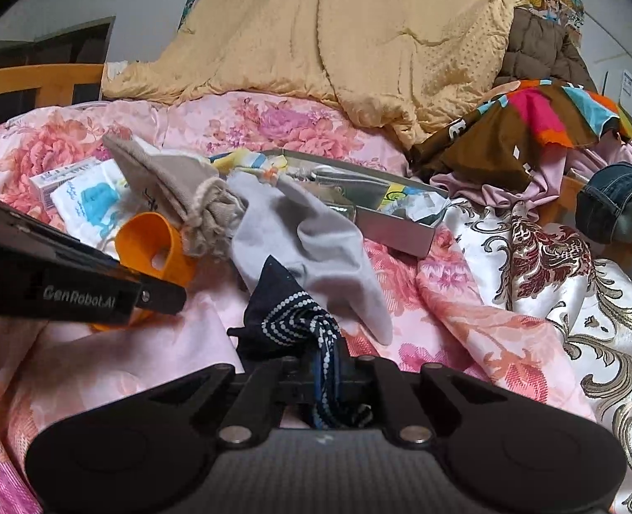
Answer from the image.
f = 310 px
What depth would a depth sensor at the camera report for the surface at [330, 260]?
8.0 in or so.

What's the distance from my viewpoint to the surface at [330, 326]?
Roughly 5.2 in from the viewpoint.

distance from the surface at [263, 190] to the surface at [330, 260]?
About 2.9 in.

